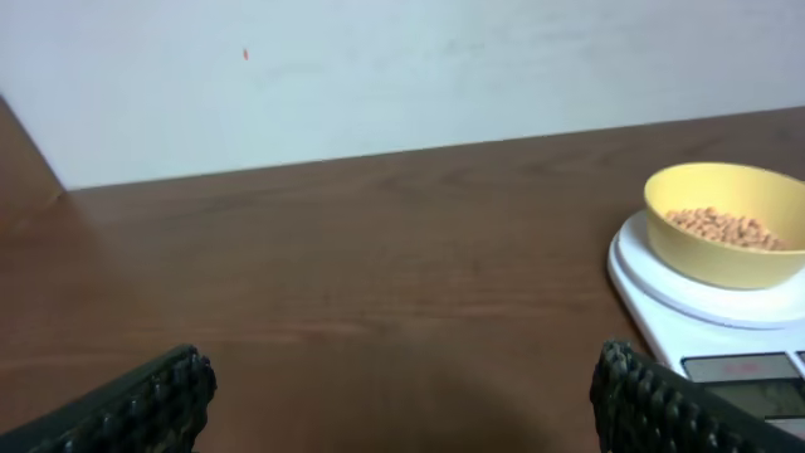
end effector lateral offset to the bowl located at (752, 193) (millimetres; positive means right) = +280
the scale located at (722, 334) left or right of hand = right
forward end effector travel left to the bowl located at (752, 193) (millimetres) = 235
